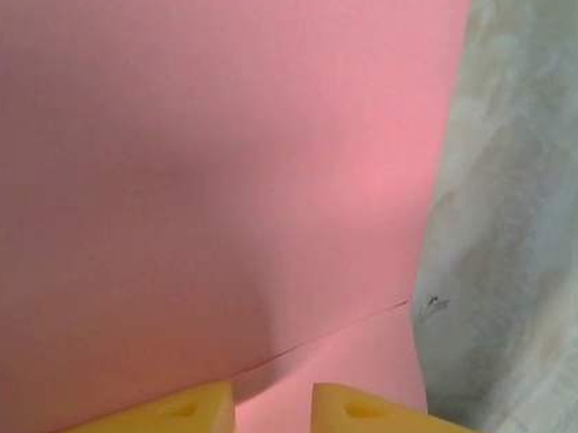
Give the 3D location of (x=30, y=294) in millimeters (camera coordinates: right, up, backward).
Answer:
(-30, -9, -61)

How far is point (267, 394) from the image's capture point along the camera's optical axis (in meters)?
0.098

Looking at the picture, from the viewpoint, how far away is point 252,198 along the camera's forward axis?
8.2cm

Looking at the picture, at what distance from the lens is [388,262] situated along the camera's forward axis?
0.116 metres

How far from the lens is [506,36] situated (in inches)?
4.92

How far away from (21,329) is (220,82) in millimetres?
40

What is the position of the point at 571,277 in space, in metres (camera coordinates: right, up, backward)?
(0.112, -0.024, -0.218)

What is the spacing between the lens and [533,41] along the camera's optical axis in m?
0.136

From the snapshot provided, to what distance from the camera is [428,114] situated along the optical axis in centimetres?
11.0

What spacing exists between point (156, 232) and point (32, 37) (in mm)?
29

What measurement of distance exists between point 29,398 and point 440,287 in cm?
10.2

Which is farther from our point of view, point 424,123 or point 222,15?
point 424,123

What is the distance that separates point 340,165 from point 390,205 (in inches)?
0.78

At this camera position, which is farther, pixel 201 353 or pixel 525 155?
pixel 525 155

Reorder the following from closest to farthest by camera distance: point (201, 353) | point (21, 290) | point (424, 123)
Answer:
1. point (21, 290)
2. point (201, 353)
3. point (424, 123)

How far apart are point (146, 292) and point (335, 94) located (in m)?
0.044

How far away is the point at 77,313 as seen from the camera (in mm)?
66

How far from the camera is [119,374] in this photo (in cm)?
7.4

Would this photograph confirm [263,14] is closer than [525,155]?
Yes

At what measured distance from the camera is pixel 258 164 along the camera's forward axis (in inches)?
3.18

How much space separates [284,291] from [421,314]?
5.5 cm

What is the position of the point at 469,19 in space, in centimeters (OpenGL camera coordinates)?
(3.7, 4.1, -11.2)

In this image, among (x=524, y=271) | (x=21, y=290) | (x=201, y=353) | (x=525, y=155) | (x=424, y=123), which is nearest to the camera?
(x=21, y=290)
